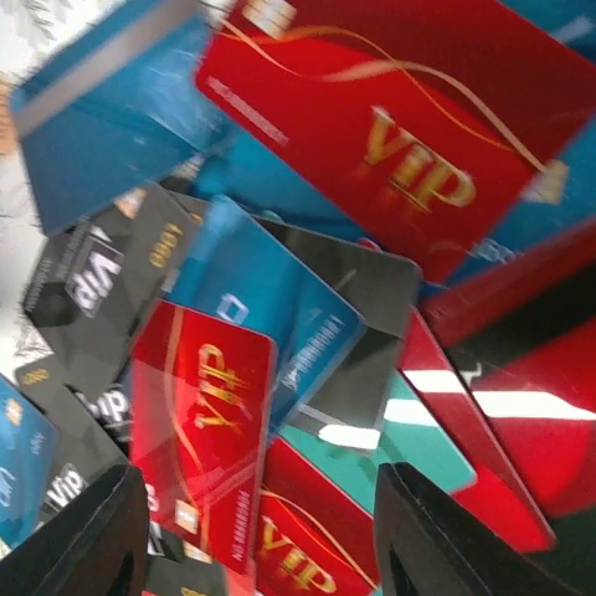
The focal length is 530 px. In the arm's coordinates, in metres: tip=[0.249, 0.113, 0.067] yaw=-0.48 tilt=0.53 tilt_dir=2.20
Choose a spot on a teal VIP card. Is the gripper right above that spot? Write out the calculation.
Teal VIP card: pixel (417, 443)
Spot straight below the gripper: (359, 396)
Error right in the image ≈ 0.016 m
Error up in the image ≈ -0.011 m
Image right, in the arm's axes = (cos(yaw), sin(yaw)) = (cos(-0.48), sin(-0.48)) = (0.887, -0.462)
Image up, in the arm's axes = (-sin(yaw), cos(yaw)) = (0.462, 0.887)
Move = error right × image right + error up × image up = 0.016 × (0.887, -0.462) + (-0.011) × (0.462, 0.887) = (0.009, -0.017) m
New position = tip + move = (0.249, 0.113) + (0.009, -0.017) = (0.258, 0.096) m
Distance to move = √(0.009² + (-0.017)²) = 0.019 m
Lined up (within 0.02 m)? 0.019 < 0.02, so yes
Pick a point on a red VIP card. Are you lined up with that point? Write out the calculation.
Red VIP card: pixel (201, 365)
Spot straight below the gripper: (359, 396)
Error right in the image ≈ -0.051 m
Error up in the image ≈ 0.000 m
Image right, in the arm's axes = (cos(yaw), sin(yaw)) = (cos(-0.48), sin(-0.48)) = (0.887, -0.462)
Image up, in the arm's axes = (-sin(yaw), cos(yaw)) = (0.462, 0.887)
Move = error right × image right + error up × image up = -0.051 × (0.887, -0.462) + 0.000 × (0.462, 0.887) = (-0.045, 0.024) m
New position = tip + move = (0.249, 0.113) + (-0.045, 0.024) = (0.204, 0.137) m
Distance to move = √((-0.045)² + 0.024²) = 0.051 m
Lined up (within 0.02 m)? 0.051 ≥ 0.02, so no
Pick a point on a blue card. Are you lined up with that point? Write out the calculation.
Blue card: pixel (11, 440)
Spot straight below the gripper: (359, 396)
Error right in the image ≈ -0.158 m
Error up in the image ≈ -0.053 m
Image right, in the arm's axes = (cos(yaw), sin(yaw)) = (cos(-0.48), sin(-0.48)) = (0.887, -0.462)
Image up, in the arm's axes = (-sin(yaw), cos(yaw)) = (0.462, 0.887)
Move = error right × image right + error up × image up = -0.158 × (0.887, -0.462) + (-0.053) × (0.462, 0.887) = (-0.165, 0.026) m
New position = tip + move = (0.249, 0.113) + (-0.165, 0.026) = (0.084, 0.139) m
Distance to move = √((-0.165)² + 0.026²) = 0.167 m
Lined up (within 0.02 m)? 0.167 ≥ 0.02, so no
